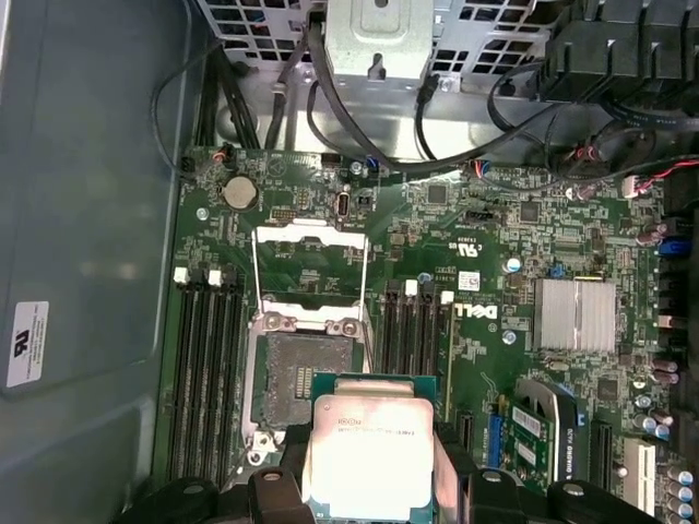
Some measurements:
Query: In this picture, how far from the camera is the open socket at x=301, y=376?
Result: 0.262 meters
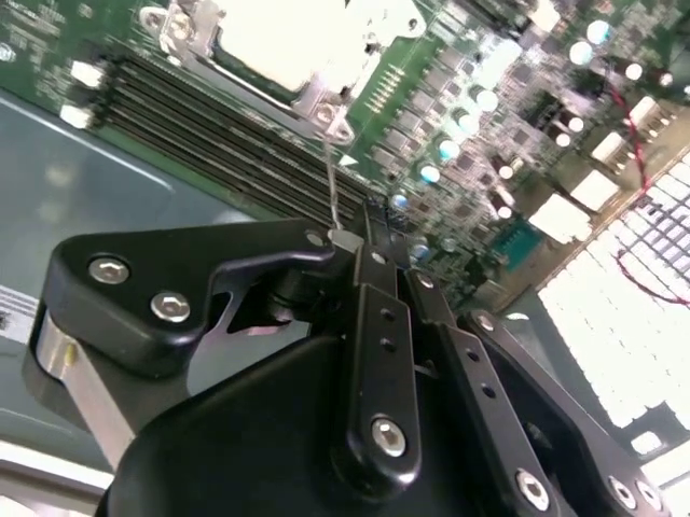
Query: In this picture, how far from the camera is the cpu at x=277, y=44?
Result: 0.176 meters
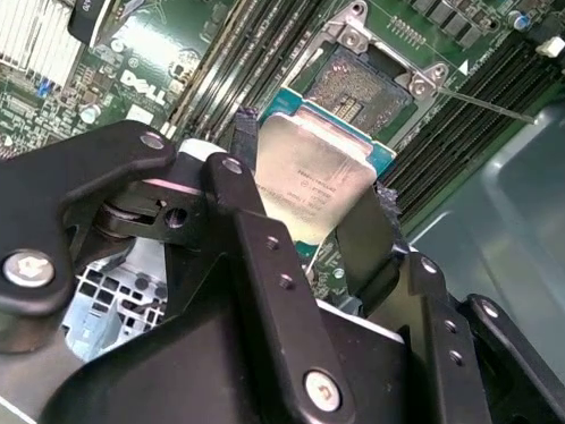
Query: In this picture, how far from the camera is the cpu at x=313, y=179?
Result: 0.149 meters
